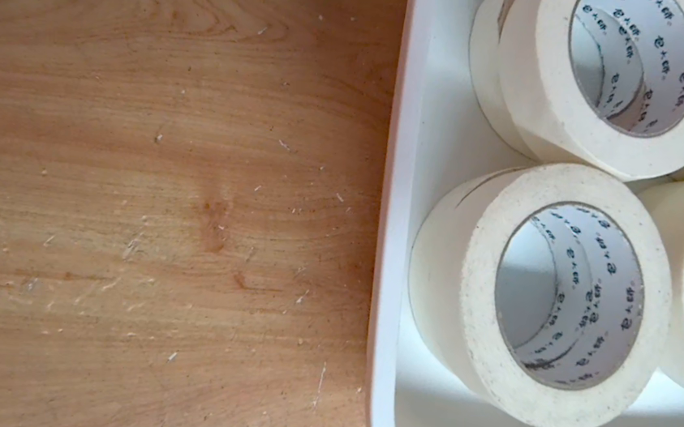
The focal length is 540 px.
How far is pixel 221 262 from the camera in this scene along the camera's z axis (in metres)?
0.281

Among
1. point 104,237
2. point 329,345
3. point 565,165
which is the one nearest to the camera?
point 565,165

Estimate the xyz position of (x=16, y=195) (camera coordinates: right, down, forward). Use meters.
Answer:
(-0.146, -0.008, 0.262)

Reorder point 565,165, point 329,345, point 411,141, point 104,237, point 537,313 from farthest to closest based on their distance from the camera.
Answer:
point 537,313 → point 329,345 → point 104,237 → point 565,165 → point 411,141

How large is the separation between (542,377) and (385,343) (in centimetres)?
9.6

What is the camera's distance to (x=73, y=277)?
266mm

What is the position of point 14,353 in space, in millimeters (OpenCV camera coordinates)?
(-144, 58, 259)

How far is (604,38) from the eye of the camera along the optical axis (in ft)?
1.074

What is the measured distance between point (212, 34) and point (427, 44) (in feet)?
0.410

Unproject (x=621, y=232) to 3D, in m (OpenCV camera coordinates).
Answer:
(0.134, 0.008, 0.251)

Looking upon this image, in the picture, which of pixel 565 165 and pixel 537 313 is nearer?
pixel 565 165

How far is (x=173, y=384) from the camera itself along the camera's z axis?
27.4 cm

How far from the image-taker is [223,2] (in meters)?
0.287

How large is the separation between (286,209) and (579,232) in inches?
6.05

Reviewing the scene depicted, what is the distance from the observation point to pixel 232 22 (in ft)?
0.942

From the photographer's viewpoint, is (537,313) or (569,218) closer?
(569,218)

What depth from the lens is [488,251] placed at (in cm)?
23.3

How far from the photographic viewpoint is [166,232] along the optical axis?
27.6 cm

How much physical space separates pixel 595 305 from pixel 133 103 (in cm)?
25.5

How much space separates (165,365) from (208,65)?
14.1cm

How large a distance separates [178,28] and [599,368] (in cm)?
25.9

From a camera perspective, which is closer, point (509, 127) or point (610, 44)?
point (509, 127)

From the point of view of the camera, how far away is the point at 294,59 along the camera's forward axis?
0.294 metres
